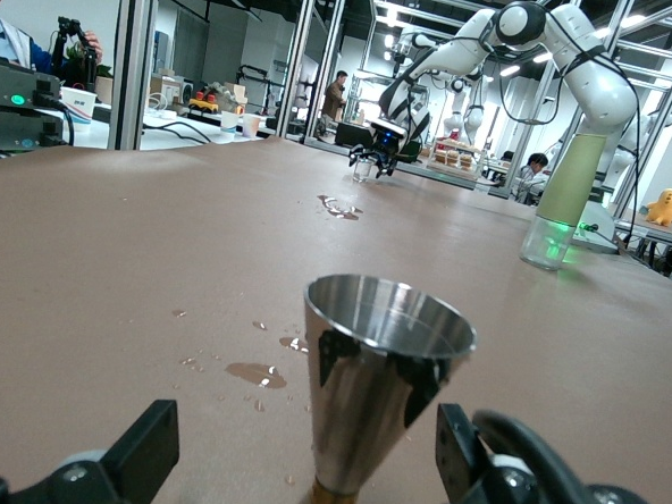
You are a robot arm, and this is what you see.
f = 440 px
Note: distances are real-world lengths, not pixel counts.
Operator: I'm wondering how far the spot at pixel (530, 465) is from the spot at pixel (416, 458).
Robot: 14.8 centimeters
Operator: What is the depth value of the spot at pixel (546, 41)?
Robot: 107.9 centimeters
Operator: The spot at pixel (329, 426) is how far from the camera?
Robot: 11.6 centimeters
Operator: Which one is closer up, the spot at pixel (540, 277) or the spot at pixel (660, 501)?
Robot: the spot at pixel (660, 501)
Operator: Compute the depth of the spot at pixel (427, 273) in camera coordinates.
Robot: 57.4 centimeters
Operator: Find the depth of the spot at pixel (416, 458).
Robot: 23.7 centimeters
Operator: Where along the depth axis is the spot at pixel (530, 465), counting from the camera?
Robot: 10.3 centimeters
